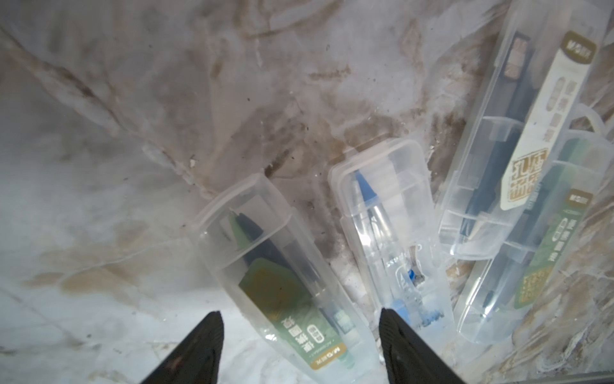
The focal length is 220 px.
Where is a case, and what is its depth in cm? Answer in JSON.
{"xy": [380, 186], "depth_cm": 11.4}
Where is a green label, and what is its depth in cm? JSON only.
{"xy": [553, 245], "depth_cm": 12.6}
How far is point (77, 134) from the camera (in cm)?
8.4
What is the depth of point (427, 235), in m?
0.129
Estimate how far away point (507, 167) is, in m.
0.105
